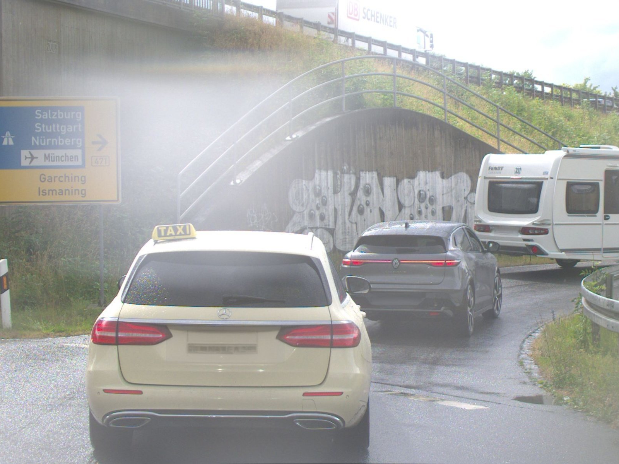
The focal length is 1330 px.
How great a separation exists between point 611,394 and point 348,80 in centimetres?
1997

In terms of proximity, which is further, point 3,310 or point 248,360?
point 3,310

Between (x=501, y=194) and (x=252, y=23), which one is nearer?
(x=501, y=194)

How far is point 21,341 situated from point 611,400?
9322mm

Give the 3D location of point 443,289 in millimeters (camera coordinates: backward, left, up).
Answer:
(-16879, -1703, -727)

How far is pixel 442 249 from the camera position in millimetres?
16872

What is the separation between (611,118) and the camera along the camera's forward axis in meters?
62.8

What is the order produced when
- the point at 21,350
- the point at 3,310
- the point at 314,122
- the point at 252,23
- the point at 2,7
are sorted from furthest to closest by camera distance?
the point at 252,23 → the point at 314,122 → the point at 2,7 → the point at 3,310 → the point at 21,350

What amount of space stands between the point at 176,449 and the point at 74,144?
15.1 m

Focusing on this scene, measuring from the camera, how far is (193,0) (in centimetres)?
3346

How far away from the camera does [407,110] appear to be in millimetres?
31131

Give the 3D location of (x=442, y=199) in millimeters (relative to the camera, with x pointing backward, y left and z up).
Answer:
(-31808, -3178, 783)

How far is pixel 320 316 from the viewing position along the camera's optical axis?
25.7 feet

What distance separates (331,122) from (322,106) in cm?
65

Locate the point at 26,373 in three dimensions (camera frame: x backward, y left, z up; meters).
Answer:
(-13.58, 2.90, -1.44)

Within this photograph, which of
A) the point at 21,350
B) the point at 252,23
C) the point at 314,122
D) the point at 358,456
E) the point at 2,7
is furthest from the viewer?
the point at 252,23

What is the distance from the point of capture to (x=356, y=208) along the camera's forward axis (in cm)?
2973

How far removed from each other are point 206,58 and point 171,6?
61.6 inches

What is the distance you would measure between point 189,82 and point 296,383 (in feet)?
81.0

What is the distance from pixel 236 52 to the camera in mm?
33277

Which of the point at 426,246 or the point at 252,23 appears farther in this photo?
the point at 252,23

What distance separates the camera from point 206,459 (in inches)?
306

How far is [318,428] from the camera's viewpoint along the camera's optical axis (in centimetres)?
772
